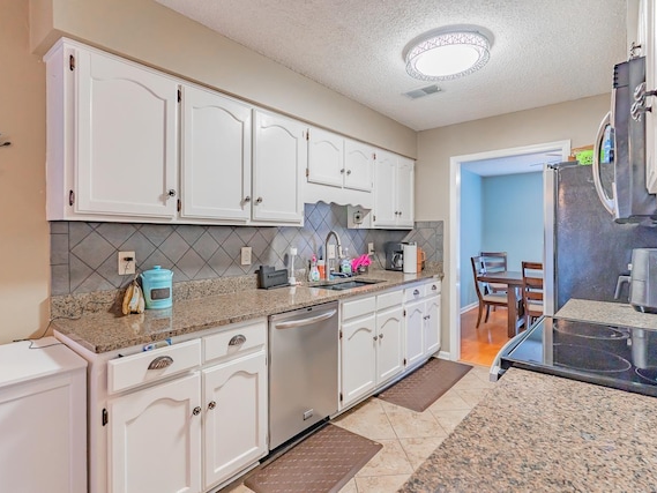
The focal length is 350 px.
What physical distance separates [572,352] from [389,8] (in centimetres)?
172

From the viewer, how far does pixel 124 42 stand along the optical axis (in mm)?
1604

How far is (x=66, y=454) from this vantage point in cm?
130

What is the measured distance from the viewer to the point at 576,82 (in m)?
2.56

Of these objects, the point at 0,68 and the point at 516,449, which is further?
the point at 0,68

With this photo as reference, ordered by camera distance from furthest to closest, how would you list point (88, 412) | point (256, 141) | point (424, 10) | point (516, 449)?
point (256, 141)
point (424, 10)
point (88, 412)
point (516, 449)

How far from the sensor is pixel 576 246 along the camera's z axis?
6.99 feet

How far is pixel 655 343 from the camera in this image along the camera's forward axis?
3.95 feet

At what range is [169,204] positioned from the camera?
1789 mm

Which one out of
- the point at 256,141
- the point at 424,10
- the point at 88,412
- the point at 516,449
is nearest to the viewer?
the point at 516,449

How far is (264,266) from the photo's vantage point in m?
2.52

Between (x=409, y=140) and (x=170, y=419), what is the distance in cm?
323

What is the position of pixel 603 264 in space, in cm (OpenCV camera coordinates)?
(161, 11, 203)

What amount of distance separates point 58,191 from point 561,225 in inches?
108

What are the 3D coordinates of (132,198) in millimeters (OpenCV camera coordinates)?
(-925, -230, 1661)

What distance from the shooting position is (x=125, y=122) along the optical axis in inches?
64.2

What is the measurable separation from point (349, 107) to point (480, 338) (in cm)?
320

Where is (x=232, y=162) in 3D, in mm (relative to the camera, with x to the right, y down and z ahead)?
(-558, -493, 2050)

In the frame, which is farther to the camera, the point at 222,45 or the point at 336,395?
the point at 336,395

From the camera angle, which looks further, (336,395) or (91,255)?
(336,395)

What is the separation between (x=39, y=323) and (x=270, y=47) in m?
1.91

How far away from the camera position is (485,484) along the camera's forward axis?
1.79 ft

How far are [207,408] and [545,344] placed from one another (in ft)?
4.65
